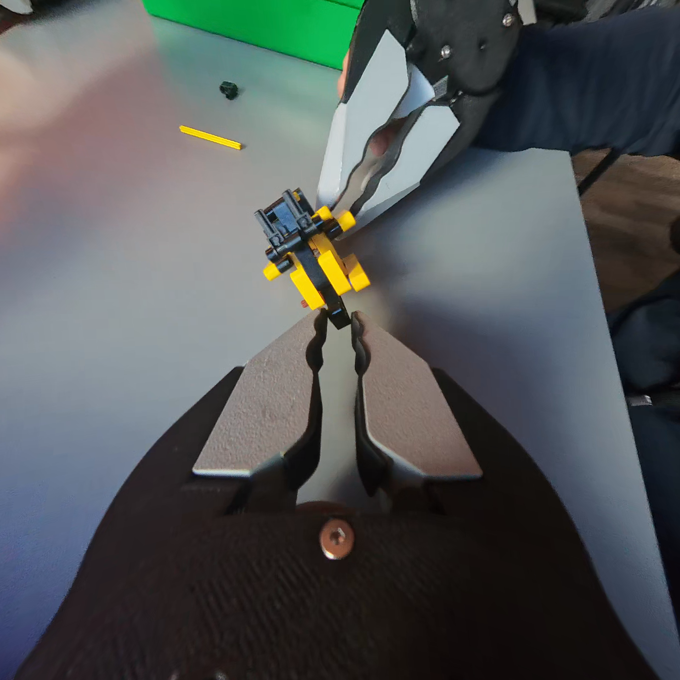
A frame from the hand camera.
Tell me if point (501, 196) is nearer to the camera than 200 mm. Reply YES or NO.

NO.

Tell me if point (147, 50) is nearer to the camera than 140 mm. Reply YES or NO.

NO.

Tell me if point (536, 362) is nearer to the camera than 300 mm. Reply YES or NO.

YES.

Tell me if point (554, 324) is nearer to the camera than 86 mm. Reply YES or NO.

NO.

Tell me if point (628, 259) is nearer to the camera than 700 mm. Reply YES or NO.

NO.

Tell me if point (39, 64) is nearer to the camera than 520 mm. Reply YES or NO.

YES.

